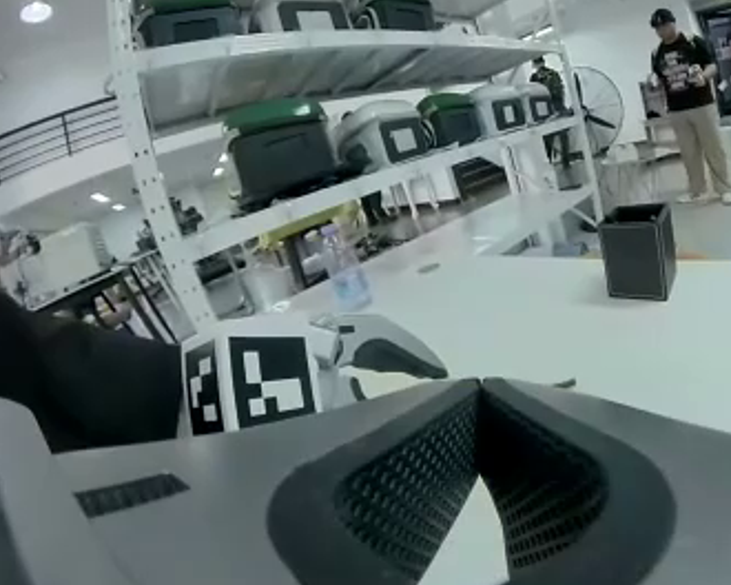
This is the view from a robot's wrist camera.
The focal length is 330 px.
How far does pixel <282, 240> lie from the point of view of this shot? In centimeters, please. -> 266 cm
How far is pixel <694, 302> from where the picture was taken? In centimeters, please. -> 30 cm
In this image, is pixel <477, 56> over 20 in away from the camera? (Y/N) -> Y
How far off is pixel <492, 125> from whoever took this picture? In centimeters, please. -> 125 cm
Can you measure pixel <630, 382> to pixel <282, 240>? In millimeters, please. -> 2598 mm
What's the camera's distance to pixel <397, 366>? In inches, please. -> 12 in
